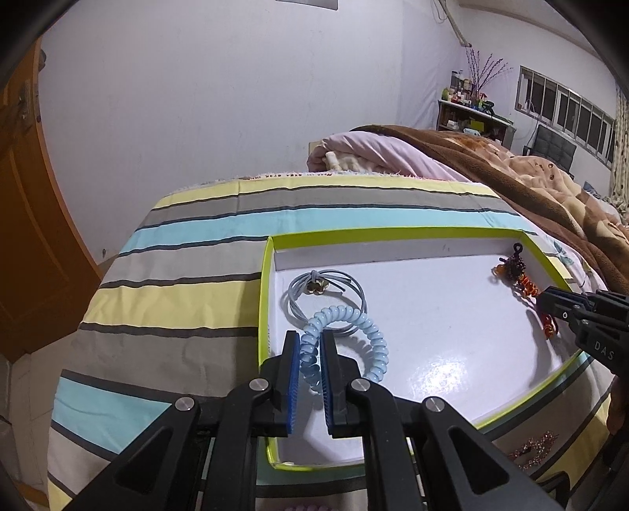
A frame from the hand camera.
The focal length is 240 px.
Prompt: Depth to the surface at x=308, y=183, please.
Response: approximately 31.7 centimetres

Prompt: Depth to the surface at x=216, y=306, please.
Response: approximately 17.0 centimetres

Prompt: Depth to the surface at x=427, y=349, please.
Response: approximately 14.2 centimetres

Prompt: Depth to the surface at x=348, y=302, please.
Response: approximately 17.1 centimetres

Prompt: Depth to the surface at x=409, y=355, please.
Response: approximately 14.0 centimetres

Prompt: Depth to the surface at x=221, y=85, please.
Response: approximately 77.6 centimetres

